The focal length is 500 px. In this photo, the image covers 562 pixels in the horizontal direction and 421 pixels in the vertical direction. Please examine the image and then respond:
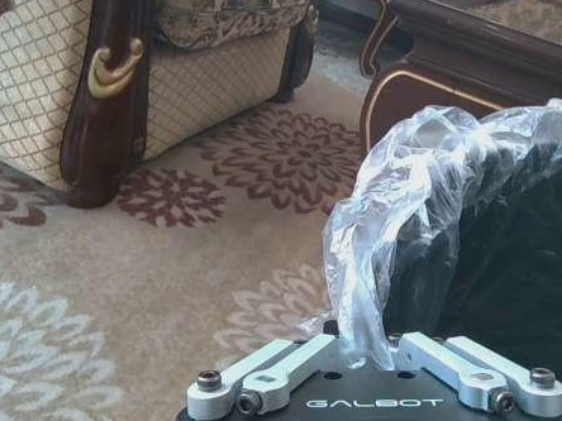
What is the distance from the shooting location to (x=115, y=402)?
0.642 meters

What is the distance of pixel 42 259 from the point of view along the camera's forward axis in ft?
2.718

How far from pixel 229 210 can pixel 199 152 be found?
24.3cm

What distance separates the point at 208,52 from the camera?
3.538 feet

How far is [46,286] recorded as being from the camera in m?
0.781

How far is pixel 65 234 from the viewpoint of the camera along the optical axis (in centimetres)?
88.9

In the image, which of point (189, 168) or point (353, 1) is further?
point (353, 1)

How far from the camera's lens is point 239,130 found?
1372 mm

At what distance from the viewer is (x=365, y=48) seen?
202.8 centimetres

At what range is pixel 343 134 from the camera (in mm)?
1502

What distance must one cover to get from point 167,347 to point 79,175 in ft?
1.120

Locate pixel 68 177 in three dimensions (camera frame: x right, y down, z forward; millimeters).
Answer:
(-352, -55, 872)

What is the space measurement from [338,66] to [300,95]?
486 mm

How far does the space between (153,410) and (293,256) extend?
1.321 ft

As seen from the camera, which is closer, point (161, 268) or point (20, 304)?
point (20, 304)

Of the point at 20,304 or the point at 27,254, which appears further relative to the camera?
the point at 27,254

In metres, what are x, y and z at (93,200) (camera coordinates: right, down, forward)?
(-0.340, -0.018, 0.948)
